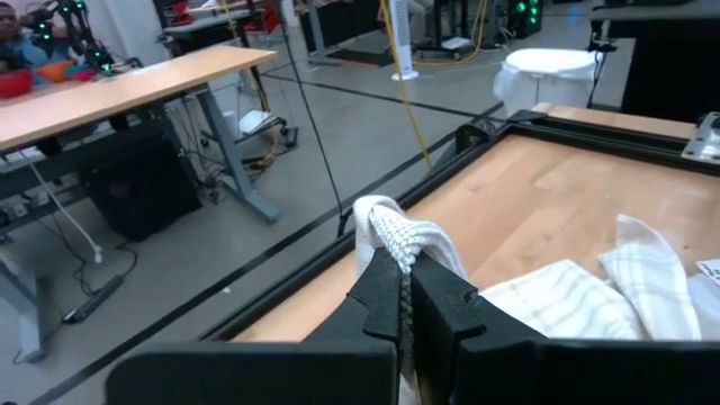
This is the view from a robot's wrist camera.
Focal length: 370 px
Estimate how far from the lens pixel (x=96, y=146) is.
2.1 metres
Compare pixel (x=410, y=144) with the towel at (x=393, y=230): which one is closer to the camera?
the towel at (x=393, y=230)
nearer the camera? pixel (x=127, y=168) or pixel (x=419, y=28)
pixel (x=127, y=168)
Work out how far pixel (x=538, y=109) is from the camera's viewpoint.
0.8 metres
